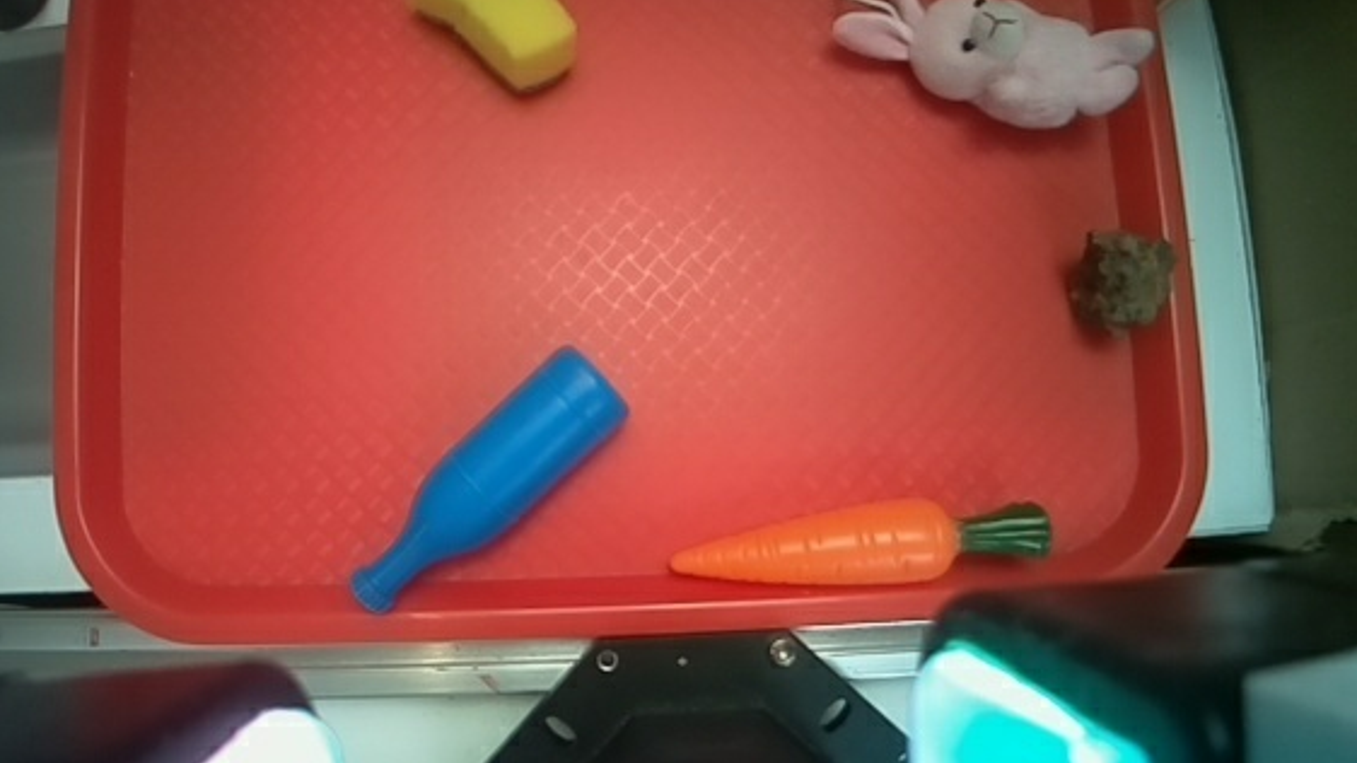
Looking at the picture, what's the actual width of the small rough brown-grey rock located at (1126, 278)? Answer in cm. 3 cm wide.
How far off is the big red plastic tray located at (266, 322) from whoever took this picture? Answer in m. The depth is 0.29 m.
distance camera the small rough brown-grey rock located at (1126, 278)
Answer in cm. I'd say 27 cm.
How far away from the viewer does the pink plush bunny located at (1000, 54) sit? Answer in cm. The depth is 28 cm.
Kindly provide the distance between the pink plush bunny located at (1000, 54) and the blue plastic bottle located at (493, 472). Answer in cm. Straight line: 23 cm.
